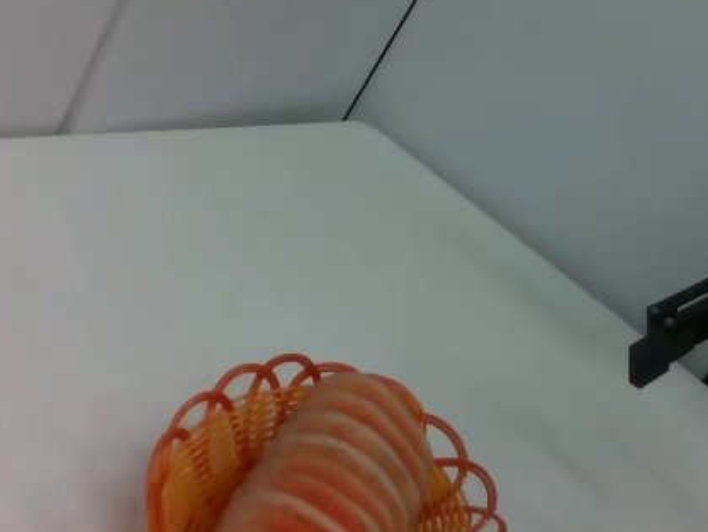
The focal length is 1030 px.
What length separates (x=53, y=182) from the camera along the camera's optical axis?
1.824ft

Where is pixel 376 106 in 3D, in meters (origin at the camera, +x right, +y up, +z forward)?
(0.020, 0.145, 0.941)

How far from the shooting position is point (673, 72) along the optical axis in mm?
801

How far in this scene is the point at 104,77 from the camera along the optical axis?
24.42 inches

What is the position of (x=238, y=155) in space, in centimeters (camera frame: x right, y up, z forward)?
(-8.0, 7.7, 72.1)

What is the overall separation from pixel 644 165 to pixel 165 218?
417mm

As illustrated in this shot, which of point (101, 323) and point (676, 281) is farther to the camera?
point (676, 281)

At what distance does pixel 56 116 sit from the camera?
23.99 inches

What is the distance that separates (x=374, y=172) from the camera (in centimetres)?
83.8

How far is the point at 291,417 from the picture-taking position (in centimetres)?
41.4

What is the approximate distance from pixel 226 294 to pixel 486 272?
11.29 inches

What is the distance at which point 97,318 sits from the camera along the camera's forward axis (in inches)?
18.67

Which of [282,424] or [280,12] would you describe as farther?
[280,12]

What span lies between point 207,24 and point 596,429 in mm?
359

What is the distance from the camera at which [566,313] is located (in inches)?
31.59

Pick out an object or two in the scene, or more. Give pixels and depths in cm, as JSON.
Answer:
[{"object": "basket", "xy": [184, 495], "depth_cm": 38.0}, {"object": "long bread", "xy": [330, 510], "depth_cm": 36.2}, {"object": "bench", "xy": [58, 299], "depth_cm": 47.1}]

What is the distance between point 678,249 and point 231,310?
0.431 metres

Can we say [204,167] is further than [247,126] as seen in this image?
No
